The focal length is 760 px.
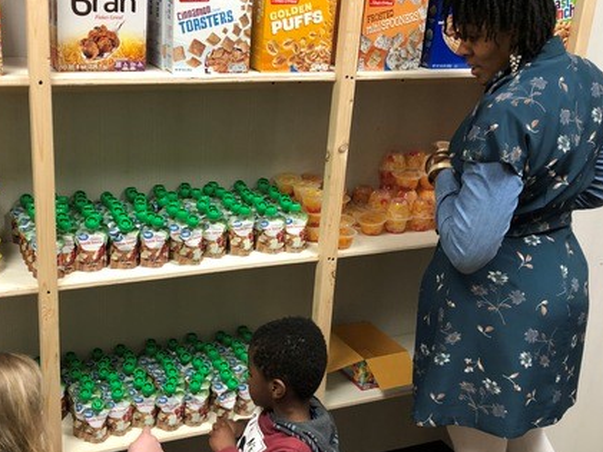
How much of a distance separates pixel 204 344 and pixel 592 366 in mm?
1375

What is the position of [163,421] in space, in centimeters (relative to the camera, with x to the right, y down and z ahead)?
(-37, 53, 202)

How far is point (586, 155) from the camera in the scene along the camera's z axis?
1.80 m

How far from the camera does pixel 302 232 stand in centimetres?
208

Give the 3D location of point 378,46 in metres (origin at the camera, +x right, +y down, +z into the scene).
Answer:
(0.20, -0.46, 2.00)

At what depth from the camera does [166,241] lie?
6.30 feet

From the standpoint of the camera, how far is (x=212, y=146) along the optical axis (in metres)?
2.22

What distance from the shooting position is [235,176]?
7.52ft

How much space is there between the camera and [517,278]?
186cm

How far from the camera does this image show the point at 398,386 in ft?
7.77

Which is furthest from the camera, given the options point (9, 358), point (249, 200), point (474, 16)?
point (249, 200)

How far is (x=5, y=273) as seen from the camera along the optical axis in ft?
5.97

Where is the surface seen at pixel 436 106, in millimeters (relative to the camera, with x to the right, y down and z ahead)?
(433, -386, 2520)

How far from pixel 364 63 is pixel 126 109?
2.13 feet

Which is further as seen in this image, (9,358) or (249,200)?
(249,200)

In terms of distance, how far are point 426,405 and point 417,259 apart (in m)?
0.76

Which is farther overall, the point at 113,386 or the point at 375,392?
the point at 375,392

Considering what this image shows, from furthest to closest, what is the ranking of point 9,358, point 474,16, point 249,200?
point 249,200 > point 474,16 > point 9,358

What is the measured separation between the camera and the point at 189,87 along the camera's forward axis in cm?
210

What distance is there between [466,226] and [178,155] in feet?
2.85

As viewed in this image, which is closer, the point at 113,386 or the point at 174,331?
the point at 113,386

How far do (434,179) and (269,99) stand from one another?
22.1 inches

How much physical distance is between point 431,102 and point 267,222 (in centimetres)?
80
